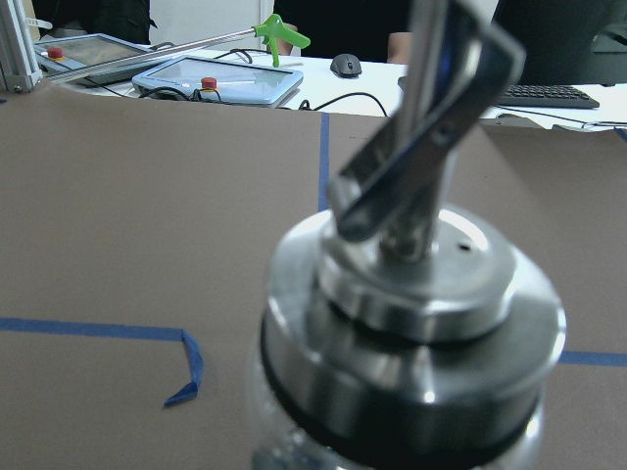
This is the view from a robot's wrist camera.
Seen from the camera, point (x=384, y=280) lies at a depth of 12.9cm.
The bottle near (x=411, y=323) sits 12.5cm from the camera.
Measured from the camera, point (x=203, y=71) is 95.6cm away.
